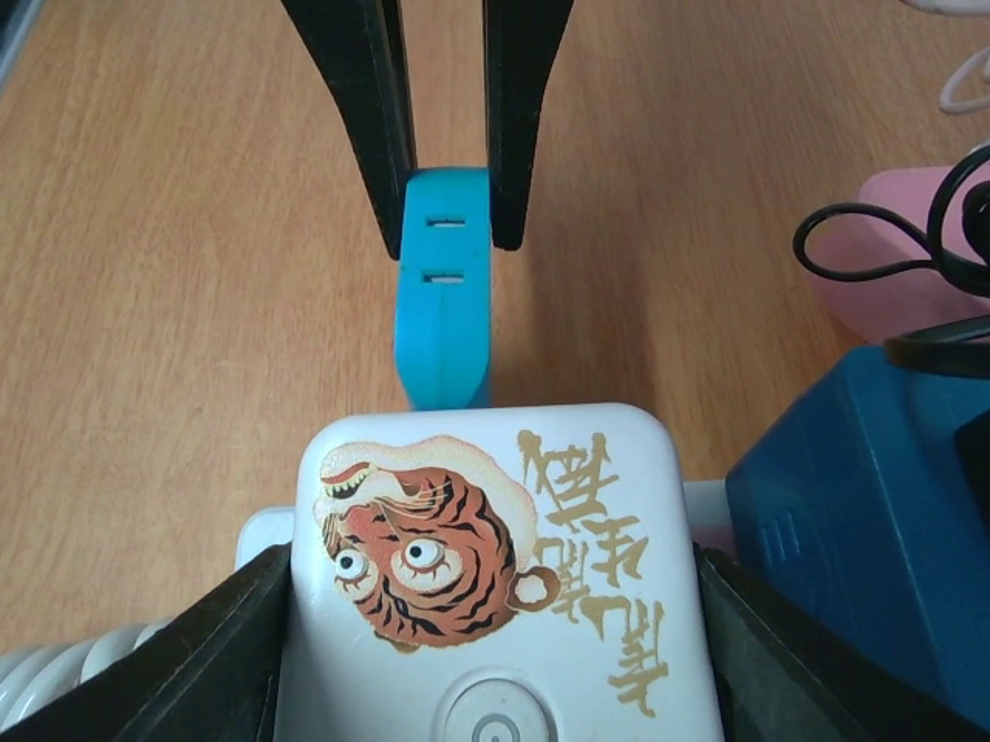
**Is the tiger sticker seen at (x=424, y=521) within a radius of 4 cm around the gripper fingertips?
A) Yes
B) No**
A) Yes

